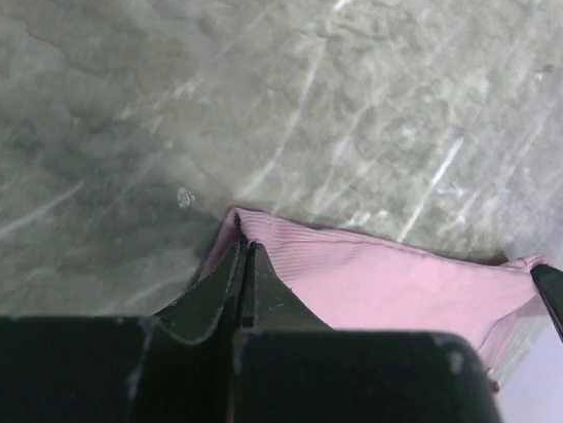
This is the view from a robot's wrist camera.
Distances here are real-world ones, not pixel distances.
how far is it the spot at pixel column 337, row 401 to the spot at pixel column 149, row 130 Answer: About 104 millimetres apart.
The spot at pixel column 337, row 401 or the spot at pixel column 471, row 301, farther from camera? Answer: The spot at pixel column 471, row 301, I'd say.
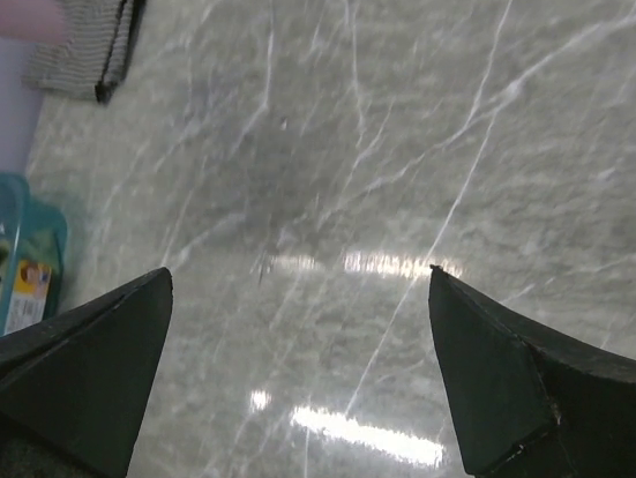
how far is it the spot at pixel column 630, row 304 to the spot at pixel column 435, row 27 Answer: About 295 millimetres apart.
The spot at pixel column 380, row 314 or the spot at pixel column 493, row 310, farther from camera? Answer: The spot at pixel column 380, row 314, I'd say.
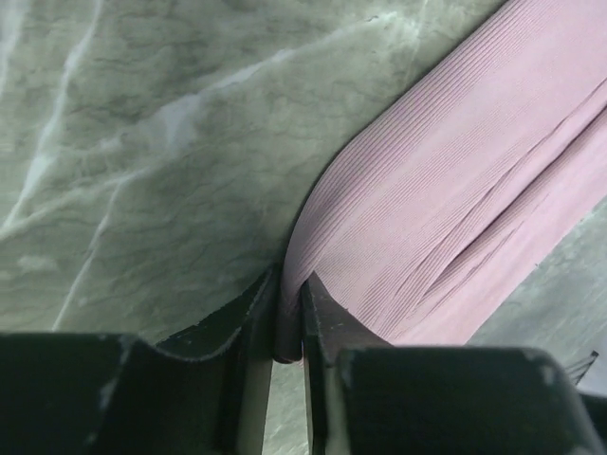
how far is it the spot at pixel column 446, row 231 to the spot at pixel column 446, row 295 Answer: About 50 millimetres apart.
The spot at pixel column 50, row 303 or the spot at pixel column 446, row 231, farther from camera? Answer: The spot at pixel column 446, row 231, I'd say.
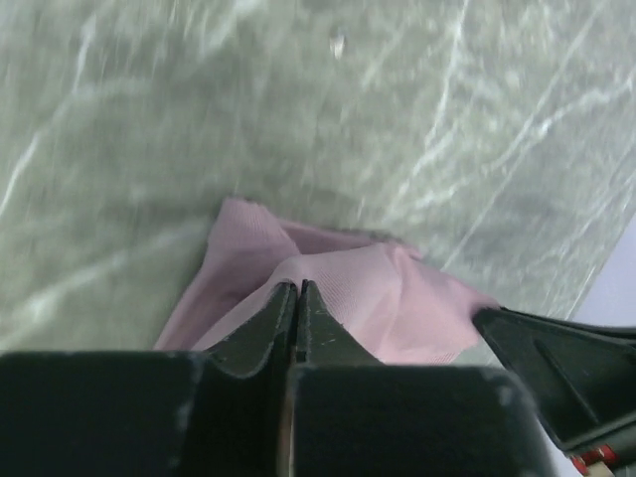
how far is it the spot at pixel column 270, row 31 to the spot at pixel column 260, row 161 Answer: About 60 millimetres apart.
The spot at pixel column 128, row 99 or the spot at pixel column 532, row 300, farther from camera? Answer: The spot at pixel column 532, row 300, I'd say.
